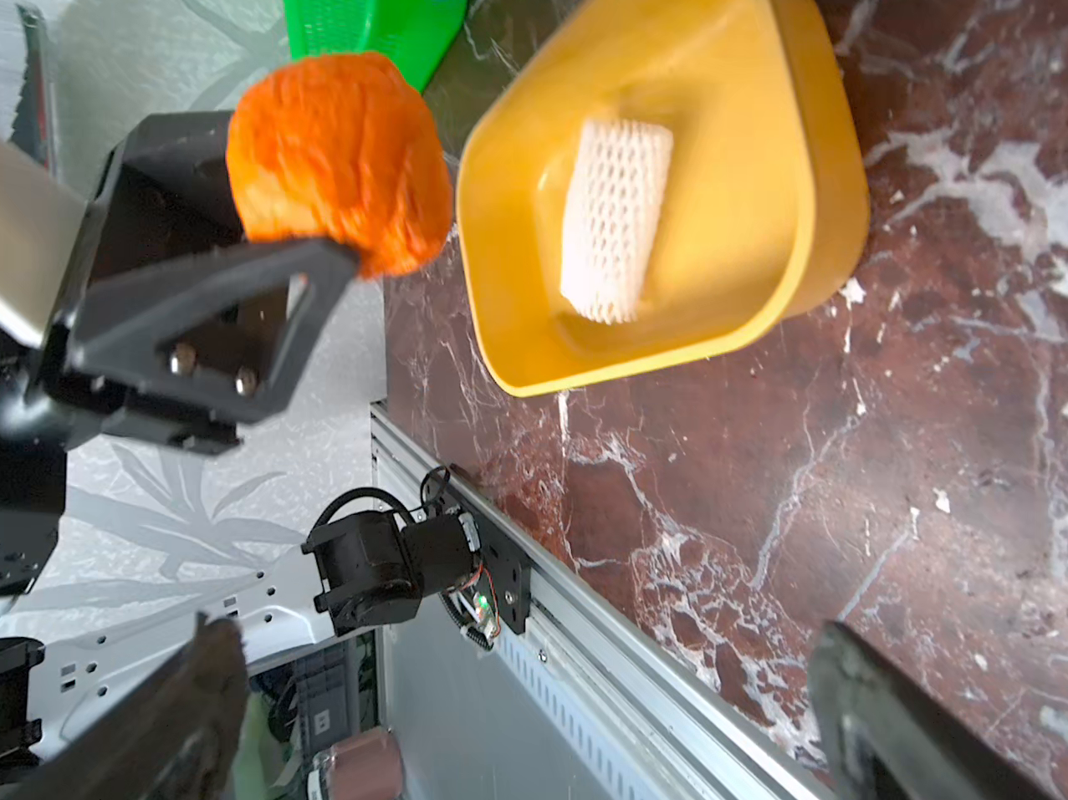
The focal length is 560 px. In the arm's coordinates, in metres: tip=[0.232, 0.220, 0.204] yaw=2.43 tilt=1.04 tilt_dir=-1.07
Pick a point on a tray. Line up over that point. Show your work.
Tray: at (812, 189)
Spot straight below the gripper: (1004, 426)
Error right in the picture ≈ -0.036 m
Error up in the picture ≈ 0.076 m
Picture right, in the arm's axes = (cos(yaw), sin(yaw)) = (cos(2.43), sin(2.43)) = (-0.757, 0.653)
Picture up, in the arm's axes = (-sin(yaw), cos(yaw)) = (-0.653, -0.757)
Move = error right × picture right + error up × picture up = -0.036 × (-0.757, 0.653) + 0.076 × (-0.653, -0.757) = (-0.022, -0.081) m
New position = tip + move = (0.232, 0.220) + (-0.022, -0.081) = (0.210, 0.139) m
Length of the move = √((-0.022)² + (-0.081)²) = 0.084 m
Lined up to begin with (within 0.02 m)? 0.084 ≥ 0.02, so no
